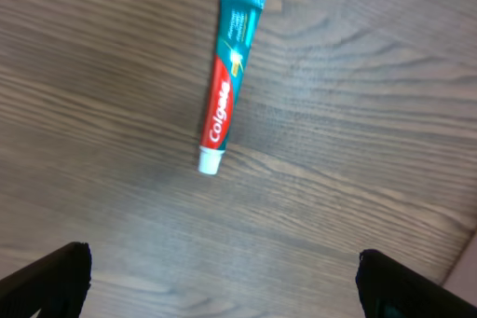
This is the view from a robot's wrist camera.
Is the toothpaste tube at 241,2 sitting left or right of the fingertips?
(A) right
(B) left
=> A
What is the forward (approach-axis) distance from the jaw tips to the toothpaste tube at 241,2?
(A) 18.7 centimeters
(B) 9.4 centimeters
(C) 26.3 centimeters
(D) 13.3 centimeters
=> A
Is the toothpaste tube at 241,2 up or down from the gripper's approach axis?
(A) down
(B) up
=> B
